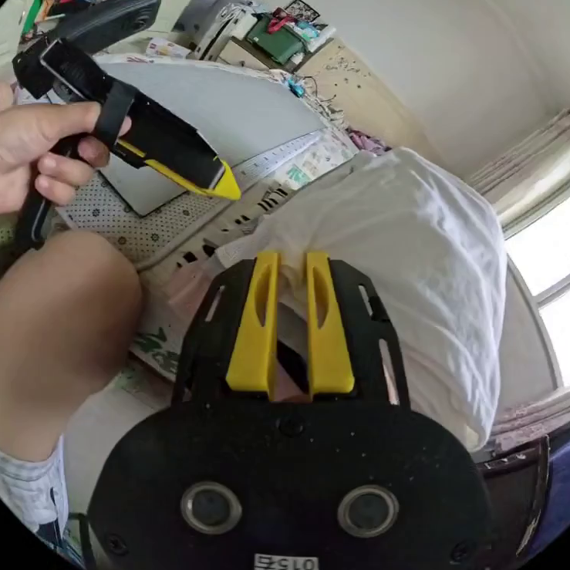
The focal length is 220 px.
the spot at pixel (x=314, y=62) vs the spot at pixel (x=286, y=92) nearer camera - the spot at pixel (x=286, y=92)
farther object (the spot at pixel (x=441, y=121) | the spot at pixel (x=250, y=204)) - the spot at pixel (x=441, y=121)
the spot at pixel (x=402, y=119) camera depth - 4.7 feet
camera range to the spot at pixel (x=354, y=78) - 4.2 feet
